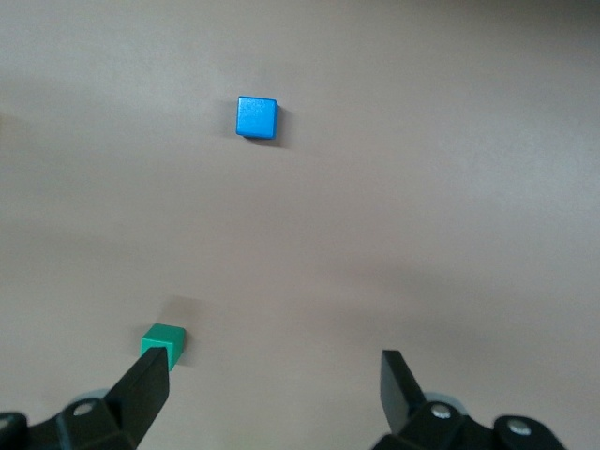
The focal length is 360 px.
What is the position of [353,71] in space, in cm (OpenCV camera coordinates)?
(7.3, -22.0, 51.5)

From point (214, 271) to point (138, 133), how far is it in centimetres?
23.5

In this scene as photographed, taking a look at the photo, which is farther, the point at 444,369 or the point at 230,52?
the point at 444,369

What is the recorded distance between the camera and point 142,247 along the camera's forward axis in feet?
1.852

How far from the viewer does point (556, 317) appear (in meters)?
0.580

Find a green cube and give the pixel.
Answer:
[165, 342]

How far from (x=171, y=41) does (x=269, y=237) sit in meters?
0.314

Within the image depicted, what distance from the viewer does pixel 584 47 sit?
50.7 cm

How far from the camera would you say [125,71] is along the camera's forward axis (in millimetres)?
517

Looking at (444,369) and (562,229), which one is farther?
(444,369)

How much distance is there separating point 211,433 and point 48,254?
403mm

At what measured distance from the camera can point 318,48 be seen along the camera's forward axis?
1.671ft

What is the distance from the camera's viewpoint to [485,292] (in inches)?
22.55

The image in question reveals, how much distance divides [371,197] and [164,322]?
38.6 cm

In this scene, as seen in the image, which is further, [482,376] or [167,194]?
[482,376]

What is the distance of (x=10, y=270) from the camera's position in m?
0.573

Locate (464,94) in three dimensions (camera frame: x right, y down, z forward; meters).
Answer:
(0.233, -0.191, 0.519)

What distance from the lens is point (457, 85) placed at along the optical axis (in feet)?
1.695
